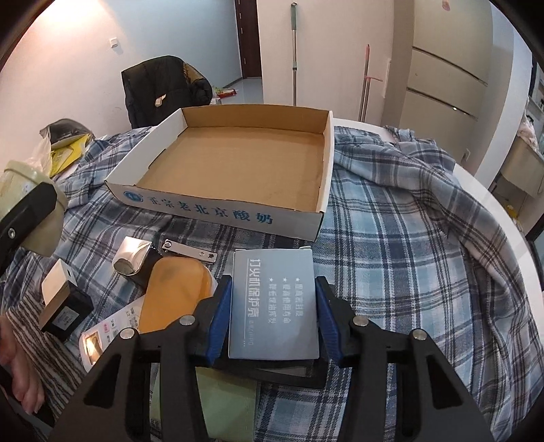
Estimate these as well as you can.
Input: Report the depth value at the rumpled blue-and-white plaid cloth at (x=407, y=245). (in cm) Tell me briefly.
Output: 16.4 centimetres from the camera.
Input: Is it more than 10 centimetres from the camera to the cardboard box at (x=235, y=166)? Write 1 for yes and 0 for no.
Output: 1
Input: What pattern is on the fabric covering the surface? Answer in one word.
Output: plaid
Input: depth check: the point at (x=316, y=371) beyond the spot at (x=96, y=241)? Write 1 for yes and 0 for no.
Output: 0
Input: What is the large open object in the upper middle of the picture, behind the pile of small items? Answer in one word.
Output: box
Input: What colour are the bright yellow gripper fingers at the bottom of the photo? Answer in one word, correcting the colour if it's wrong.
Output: black
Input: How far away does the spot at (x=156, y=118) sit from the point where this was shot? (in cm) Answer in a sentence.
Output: The spot at (x=156, y=118) sits about 115.8 centimetres away.
